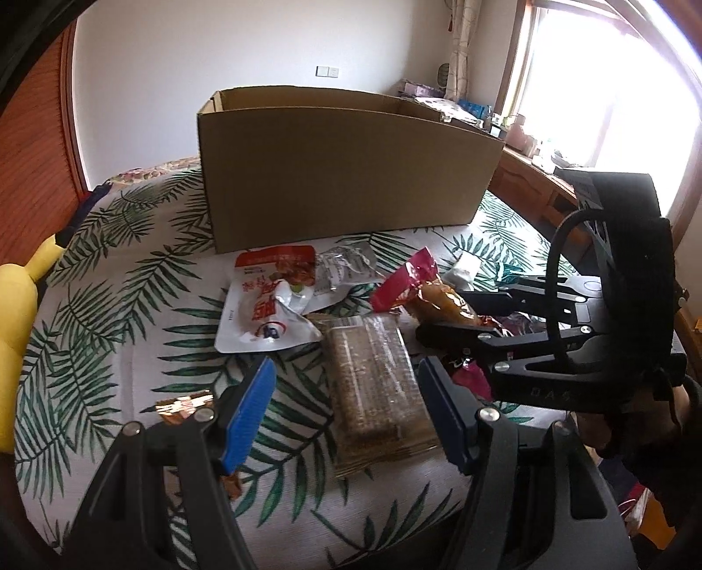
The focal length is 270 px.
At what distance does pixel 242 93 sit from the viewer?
0.284 m

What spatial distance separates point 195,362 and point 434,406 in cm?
14.0

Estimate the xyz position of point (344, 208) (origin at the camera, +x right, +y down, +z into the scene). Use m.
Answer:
(-0.004, -0.074, 0.233)

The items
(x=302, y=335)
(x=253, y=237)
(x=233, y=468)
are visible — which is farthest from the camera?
(x=253, y=237)

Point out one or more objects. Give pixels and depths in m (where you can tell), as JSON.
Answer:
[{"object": "open cardboard box", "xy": [342, 175], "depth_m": 0.206}, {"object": "leaf-print bedspread", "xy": [109, 285]}, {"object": "clear-wrapped brown grain bar", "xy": [373, 386]}, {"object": "silver packet", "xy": [342, 267], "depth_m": 0.200}]

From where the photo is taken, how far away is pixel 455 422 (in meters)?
0.073

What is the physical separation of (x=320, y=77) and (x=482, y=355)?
215.8 cm

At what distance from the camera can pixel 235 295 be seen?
185mm

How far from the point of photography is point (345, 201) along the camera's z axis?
9.01 inches

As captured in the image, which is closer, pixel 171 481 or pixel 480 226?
pixel 171 481

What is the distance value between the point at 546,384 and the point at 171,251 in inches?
11.40

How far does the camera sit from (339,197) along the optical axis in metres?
0.222

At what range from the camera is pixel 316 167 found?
192mm

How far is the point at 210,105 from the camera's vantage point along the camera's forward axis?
0.176m

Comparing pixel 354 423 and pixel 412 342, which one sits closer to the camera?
pixel 354 423

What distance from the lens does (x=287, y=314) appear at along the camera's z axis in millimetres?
167

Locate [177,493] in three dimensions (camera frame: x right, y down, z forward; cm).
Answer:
(-8.9, 10.5, 8.8)

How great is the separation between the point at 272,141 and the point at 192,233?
0.133 m
